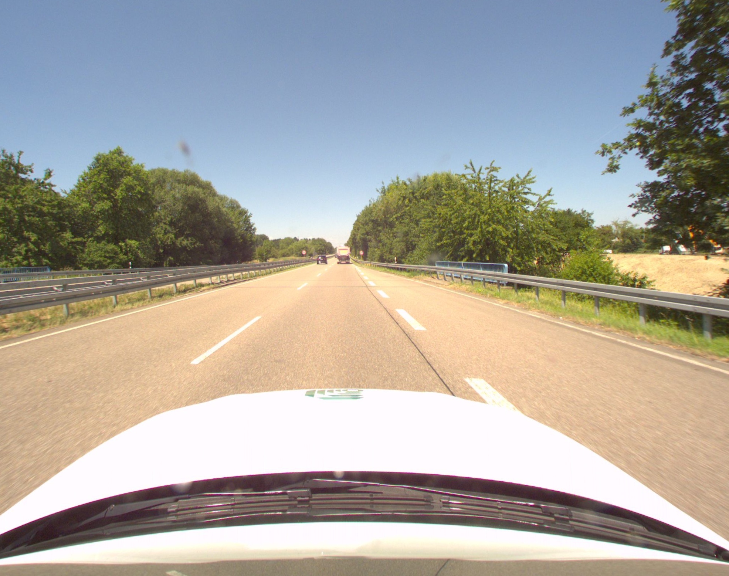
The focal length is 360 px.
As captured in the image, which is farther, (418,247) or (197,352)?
(418,247)

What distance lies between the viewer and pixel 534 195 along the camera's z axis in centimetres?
2566

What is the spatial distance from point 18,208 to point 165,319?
29220 millimetres

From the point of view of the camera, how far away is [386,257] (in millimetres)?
42870

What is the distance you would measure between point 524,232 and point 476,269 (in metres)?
8.20

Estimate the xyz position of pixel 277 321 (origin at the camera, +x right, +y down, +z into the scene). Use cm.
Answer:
(-210, 78, 852)

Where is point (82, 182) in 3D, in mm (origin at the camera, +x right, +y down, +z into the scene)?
(-28934, -10573, 33181)

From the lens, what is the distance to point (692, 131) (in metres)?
9.59

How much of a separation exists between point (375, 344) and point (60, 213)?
39049 mm

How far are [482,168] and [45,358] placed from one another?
25.4m

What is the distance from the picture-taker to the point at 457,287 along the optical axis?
1765 centimetres

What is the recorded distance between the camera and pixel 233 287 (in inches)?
736

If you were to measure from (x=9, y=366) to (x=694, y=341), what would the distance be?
35.8ft

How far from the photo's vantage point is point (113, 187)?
33.8 metres

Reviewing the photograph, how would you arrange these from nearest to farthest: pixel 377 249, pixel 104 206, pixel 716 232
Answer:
1. pixel 716 232
2. pixel 104 206
3. pixel 377 249

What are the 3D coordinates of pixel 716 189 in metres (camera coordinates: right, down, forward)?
(7.48, -2.14, 8.32)

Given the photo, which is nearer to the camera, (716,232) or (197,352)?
(197,352)

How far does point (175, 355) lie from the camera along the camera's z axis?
18.0 ft

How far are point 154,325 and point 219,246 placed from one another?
59288 mm

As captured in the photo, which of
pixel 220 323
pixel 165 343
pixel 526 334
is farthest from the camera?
pixel 220 323

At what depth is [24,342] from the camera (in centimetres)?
615

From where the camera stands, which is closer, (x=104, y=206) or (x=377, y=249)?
(x=104, y=206)

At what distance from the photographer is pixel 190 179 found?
5177cm
